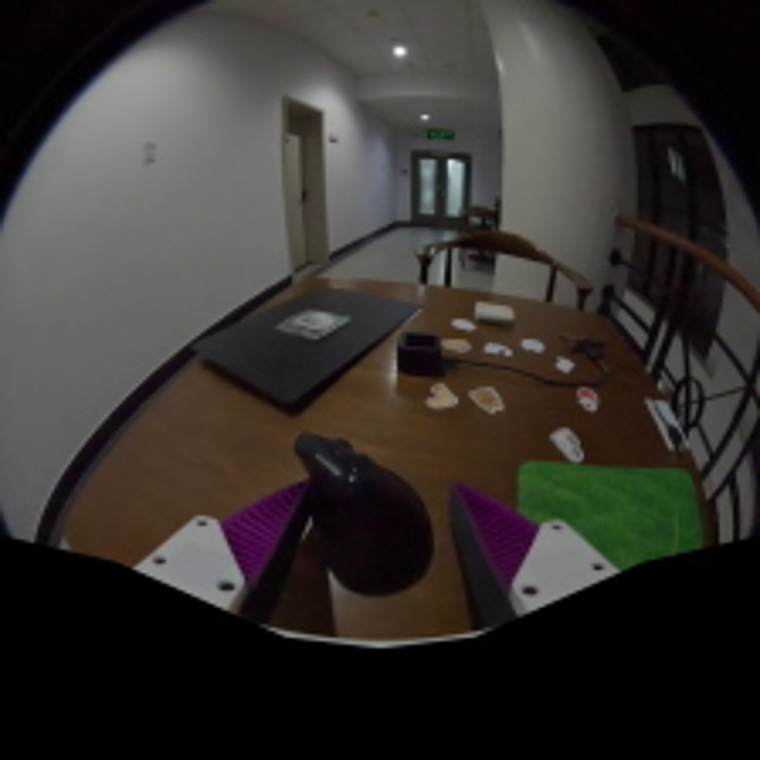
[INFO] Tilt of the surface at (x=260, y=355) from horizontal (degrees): 0
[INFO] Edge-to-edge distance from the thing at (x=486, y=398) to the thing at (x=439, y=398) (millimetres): 17
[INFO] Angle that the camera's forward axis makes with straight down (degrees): 54
